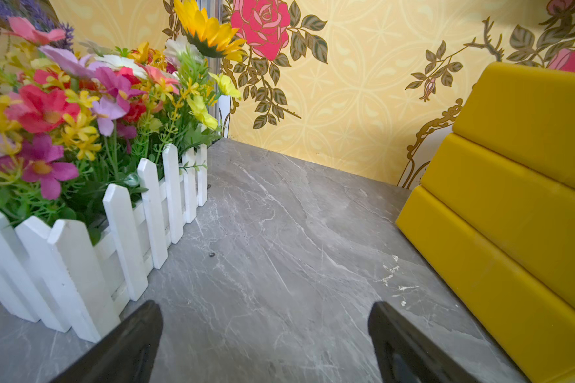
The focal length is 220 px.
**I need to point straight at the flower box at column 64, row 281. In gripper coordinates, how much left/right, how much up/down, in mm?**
121 millimeters left, 20 millimeters down

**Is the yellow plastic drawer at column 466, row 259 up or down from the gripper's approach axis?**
down

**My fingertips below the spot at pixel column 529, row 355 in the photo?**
no

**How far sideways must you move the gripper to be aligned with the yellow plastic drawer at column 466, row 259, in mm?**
234 millimeters right

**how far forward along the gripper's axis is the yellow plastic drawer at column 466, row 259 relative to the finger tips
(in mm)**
127 millimeters

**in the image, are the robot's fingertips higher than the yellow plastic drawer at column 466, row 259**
no

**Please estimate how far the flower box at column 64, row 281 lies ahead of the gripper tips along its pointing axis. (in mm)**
34 millimeters

